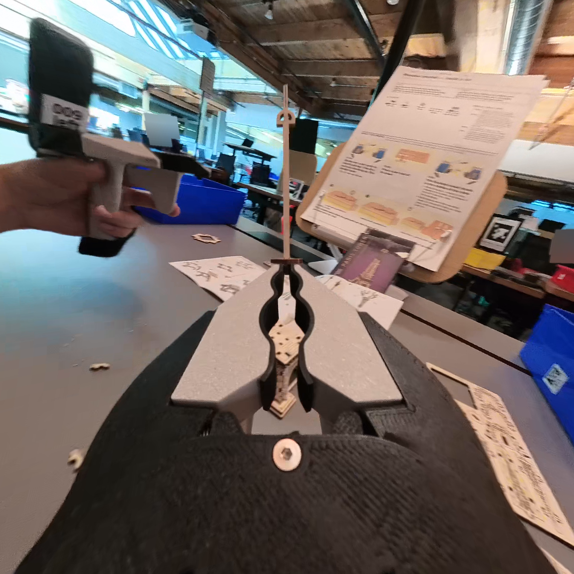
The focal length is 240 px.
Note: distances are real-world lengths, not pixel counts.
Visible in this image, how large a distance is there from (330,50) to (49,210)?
6.72 meters

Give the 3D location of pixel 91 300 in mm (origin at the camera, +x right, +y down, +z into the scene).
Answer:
(-219, 15, 270)

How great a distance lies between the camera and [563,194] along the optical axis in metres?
5.00

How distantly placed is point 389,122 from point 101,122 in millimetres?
6552

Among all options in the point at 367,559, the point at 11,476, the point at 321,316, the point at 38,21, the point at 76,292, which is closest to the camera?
the point at 367,559

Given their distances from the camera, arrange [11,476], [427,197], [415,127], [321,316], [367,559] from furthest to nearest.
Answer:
[415,127], [427,197], [11,476], [321,316], [367,559]

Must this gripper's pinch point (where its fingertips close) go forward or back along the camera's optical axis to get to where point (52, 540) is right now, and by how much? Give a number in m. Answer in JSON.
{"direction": "back", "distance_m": 0.111}

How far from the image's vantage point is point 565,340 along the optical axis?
339 millimetres

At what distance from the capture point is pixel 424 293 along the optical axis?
3213mm

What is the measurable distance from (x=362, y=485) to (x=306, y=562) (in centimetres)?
1.5

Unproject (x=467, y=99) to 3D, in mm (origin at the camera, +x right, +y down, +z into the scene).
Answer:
(360, -373, 479)

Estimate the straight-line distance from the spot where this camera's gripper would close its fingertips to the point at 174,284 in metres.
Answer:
0.26

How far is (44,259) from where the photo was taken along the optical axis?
1.033 ft

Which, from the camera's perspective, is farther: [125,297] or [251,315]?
[125,297]

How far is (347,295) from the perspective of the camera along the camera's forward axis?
360 millimetres

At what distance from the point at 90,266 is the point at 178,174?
0.20 m

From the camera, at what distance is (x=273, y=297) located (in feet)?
0.34

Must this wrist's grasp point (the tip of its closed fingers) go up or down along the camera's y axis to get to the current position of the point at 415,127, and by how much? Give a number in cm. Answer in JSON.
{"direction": "up", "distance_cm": 31.4}

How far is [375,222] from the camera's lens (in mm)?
470

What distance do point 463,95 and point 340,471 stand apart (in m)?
0.70

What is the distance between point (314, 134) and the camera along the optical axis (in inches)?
72.76

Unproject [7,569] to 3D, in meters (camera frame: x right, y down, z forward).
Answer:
(-0.118, 0.119, 0.101)

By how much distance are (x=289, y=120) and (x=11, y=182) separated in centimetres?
25.0

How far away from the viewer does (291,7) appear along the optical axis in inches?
160.09

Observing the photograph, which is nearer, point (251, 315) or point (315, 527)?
point (315, 527)

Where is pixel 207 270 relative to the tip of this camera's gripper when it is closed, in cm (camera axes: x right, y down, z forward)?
(-13.6, -1.4, 26.1)

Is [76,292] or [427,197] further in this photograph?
[427,197]
